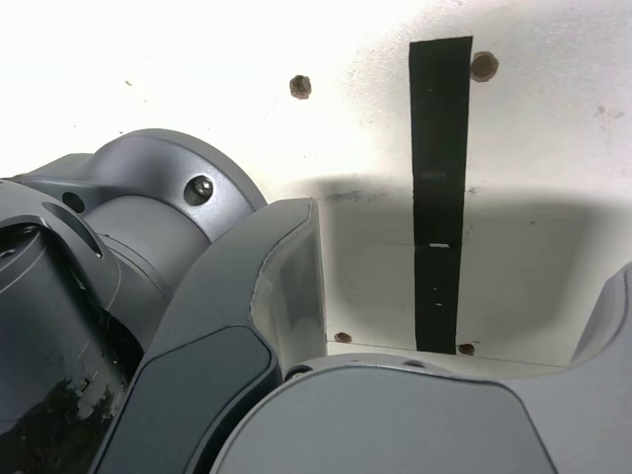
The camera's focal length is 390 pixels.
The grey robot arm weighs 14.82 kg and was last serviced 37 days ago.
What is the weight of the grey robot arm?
14.82 kg
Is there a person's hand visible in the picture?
No, there is no hand in view.
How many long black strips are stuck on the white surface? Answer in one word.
One
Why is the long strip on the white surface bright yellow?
It's black, not yellow.
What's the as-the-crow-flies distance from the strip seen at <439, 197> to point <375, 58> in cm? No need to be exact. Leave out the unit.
6
